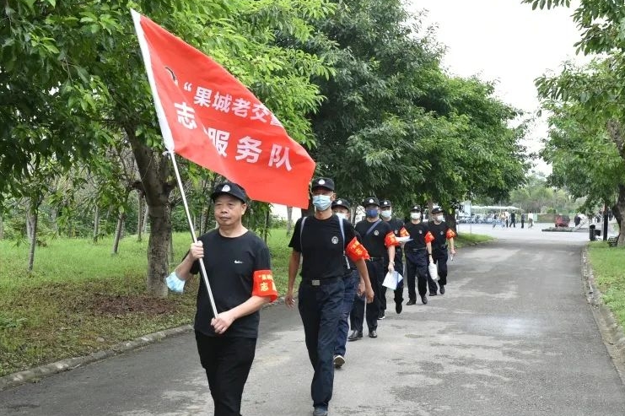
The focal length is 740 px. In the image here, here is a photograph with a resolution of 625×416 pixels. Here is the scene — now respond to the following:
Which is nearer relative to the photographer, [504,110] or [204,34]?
[204,34]

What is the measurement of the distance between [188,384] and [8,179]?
9.83 feet

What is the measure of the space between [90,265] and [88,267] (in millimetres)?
348

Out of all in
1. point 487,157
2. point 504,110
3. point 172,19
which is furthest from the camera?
point 504,110

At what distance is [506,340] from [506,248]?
25616mm

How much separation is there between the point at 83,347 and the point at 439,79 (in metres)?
17.7

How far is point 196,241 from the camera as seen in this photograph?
4.39m

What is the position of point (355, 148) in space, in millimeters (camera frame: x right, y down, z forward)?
(996, -1384, 17142)

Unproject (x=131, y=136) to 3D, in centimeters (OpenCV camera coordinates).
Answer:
(-268, -106, 1107)

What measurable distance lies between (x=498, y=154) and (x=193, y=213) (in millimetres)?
15699

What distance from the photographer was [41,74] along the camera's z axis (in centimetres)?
613

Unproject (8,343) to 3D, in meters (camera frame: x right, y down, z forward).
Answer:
(-3.50, 1.56, 8.67)

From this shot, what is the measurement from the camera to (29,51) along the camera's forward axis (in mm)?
5762

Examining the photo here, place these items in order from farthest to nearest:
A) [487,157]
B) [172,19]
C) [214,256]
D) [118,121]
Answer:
[487,157], [118,121], [172,19], [214,256]

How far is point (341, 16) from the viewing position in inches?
687

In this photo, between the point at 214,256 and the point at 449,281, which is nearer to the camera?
the point at 214,256

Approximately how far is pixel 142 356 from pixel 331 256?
3632 mm

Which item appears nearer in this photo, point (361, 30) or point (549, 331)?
point (549, 331)

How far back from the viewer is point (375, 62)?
1796cm

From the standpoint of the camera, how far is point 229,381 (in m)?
4.55

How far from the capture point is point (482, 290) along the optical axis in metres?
16.2

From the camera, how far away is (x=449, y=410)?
6.24 metres

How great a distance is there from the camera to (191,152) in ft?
15.9
